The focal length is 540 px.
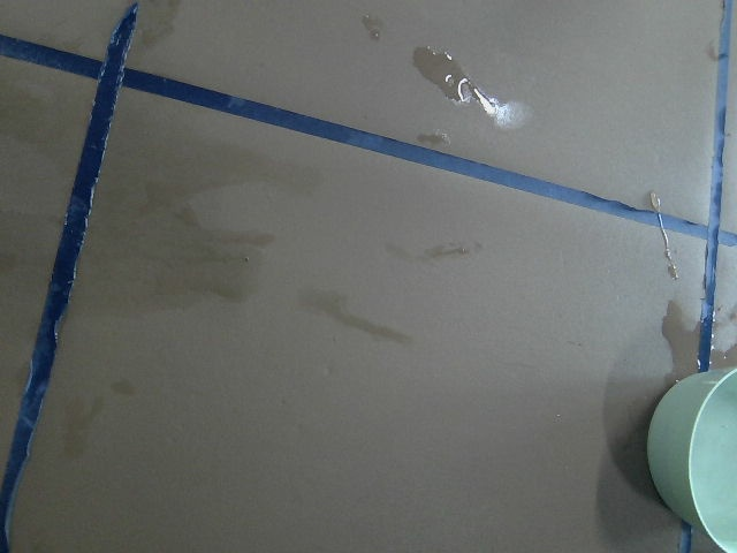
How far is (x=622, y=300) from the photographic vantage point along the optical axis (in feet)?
1.15

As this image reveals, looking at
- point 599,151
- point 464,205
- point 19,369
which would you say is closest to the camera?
point 19,369

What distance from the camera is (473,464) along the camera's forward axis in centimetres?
31.3

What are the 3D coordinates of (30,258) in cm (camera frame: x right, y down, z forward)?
(-16.2, -1.0, 25.5)

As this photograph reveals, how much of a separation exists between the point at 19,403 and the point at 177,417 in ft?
0.23

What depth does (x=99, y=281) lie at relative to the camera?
26.3 centimetres

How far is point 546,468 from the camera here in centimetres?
32.6

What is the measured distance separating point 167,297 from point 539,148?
0.24m

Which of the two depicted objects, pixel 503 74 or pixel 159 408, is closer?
pixel 159 408

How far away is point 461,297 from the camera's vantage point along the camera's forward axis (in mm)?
318

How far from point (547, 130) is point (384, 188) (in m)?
0.12

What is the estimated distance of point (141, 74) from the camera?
0.905 feet

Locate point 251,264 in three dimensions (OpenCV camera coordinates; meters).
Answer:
(-0.062, -0.008, 0.285)

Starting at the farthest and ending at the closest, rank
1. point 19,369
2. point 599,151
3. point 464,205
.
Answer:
point 599,151 → point 464,205 → point 19,369

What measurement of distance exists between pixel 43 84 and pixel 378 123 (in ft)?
0.57

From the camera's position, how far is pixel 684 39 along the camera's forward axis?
1.257 feet

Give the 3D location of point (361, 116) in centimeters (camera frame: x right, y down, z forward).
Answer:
(-0.5, -9.4, 30.8)

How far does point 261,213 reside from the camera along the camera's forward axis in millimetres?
288

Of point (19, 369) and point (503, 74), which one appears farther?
point (503, 74)

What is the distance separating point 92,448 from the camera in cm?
25.7

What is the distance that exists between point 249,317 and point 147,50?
0.487 feet

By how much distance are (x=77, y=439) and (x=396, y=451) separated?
6.38 inches
